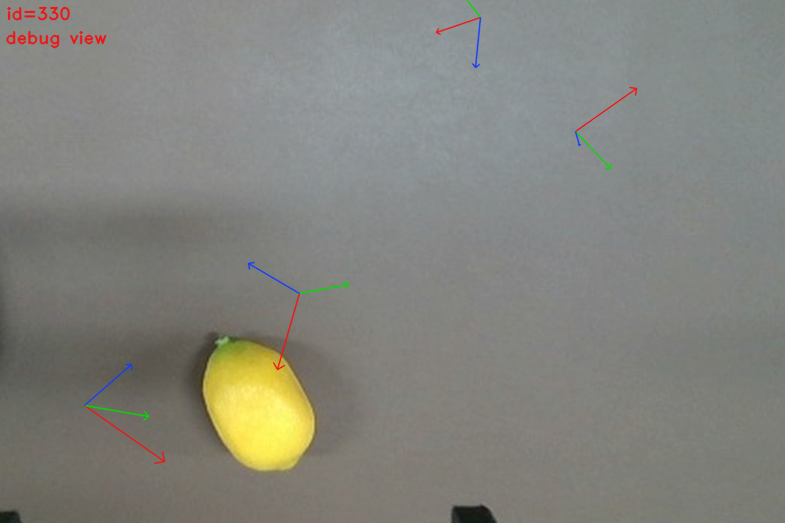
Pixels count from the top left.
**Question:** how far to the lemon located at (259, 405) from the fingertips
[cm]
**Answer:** ~27.4 cm.

